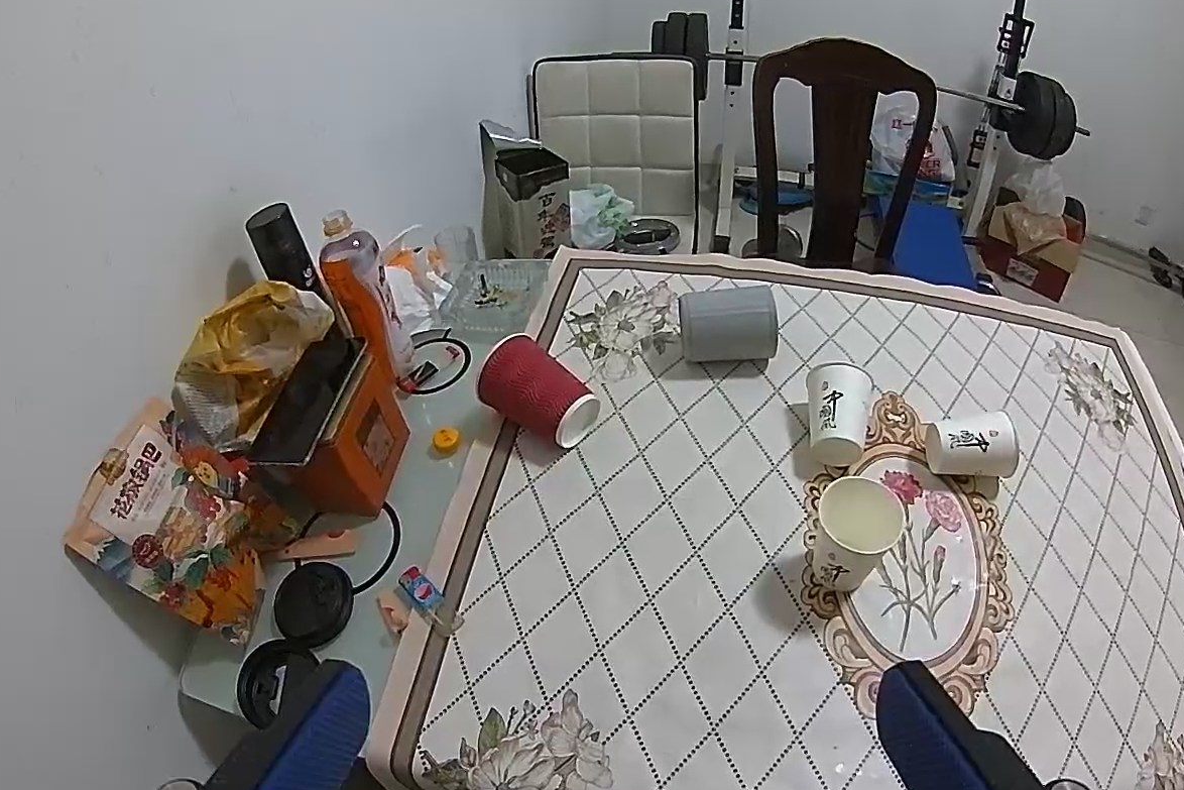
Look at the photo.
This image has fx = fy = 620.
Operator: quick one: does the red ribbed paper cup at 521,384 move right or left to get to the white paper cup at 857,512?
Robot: right
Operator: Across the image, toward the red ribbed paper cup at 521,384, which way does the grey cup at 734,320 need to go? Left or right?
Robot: left
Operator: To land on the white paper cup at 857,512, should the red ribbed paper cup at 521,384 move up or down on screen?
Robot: down
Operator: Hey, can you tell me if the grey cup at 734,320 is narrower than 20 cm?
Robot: yes
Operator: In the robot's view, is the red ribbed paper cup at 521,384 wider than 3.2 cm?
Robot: yes
